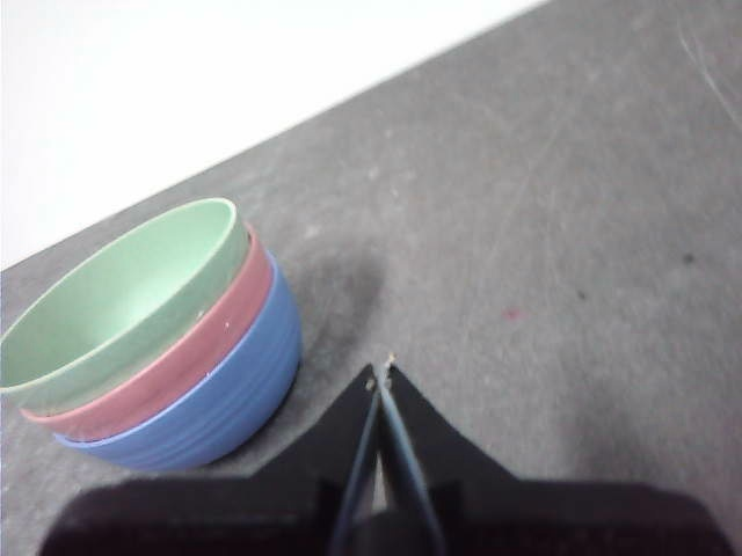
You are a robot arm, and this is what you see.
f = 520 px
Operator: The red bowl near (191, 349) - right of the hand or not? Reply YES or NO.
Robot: NO
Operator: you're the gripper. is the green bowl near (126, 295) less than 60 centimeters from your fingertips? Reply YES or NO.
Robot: YES
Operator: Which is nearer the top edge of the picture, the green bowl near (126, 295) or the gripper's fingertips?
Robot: The green bowl near (126, 295) is nearer the top of the picture than the gripper's fingertips.
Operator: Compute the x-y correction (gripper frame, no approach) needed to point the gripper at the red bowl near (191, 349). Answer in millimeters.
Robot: In the gripper's frame, pointing the fingers straight at the red bowl near (191, 349) calls for a shift of 84 millimeters left and 43 millimeters down.
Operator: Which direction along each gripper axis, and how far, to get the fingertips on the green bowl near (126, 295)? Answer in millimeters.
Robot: It's 166 millimeters left, 64 millimeters down and 202 millimeters forward.
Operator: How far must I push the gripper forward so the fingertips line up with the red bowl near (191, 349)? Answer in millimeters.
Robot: About 92 millimeters, forward only.
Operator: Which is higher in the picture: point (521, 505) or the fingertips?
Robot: The fingertips are higher in the picture.
